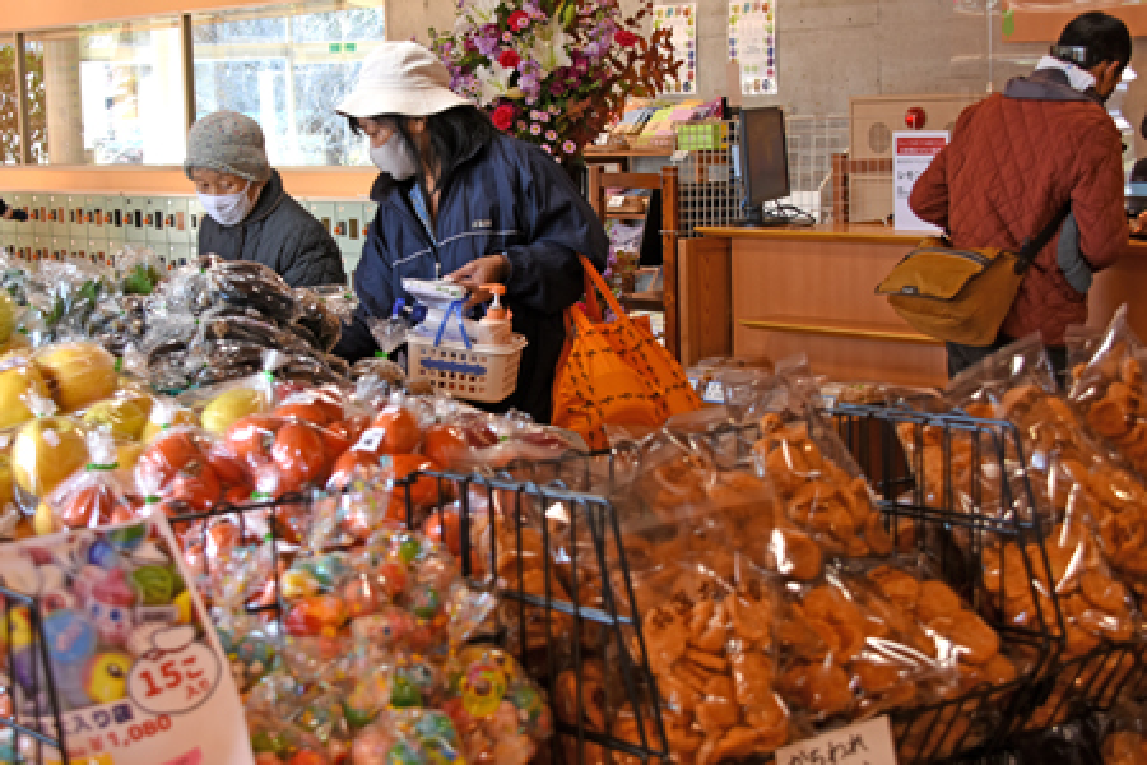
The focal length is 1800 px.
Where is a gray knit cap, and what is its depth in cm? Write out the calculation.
Pixel: (228, 146)
Endpoints: (187, 136), (266, 156)
Size in the image = sqrt((266 - 187)**2 + (156 - 136)**2) = 81 px
Real size ~ 20.5 cm
Depth = focal length * real size / size in the image = 1800 * 20.5 / 81 = 455.6 cm
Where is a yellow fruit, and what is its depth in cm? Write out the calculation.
Pixel: (77, 373)
Endpoints: (36, 360), (118, 383)
Size in the image = sqrt((118 - 36)**2 + (383 - 360)**2) = 85 px
Real size ~ 14.3 cm
Depth = focal length * real size / size in the image = 1800 * 14.3 / 85 = 302.8 cm
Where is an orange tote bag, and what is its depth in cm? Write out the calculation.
Pixel: (615, 371)
Endpoints: (579, 256), (643, 427)
Size in the image = sqrt((643 - 579)**2 + (427 - 256)**2) = 183 px
Real size ~ 40.7 cm
Depth = focal length * real size / size in the image = 1800 * 40.7 / 183 = 400.3 cm
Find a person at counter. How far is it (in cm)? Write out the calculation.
Pixel: (465, 212)
Endpoints: (368, 57), (549, 419)
Size in the image = sqrt((549 - 368)**2 + (419 - 57)**2) = 405 px
Real size ~ 92.0 cm
Depth = focal length * real size / size in the image = 1800 * 92.0 / 405 = 408.9 cm
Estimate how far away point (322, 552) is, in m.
2.491
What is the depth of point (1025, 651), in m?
2.609
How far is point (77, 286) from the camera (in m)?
3.426
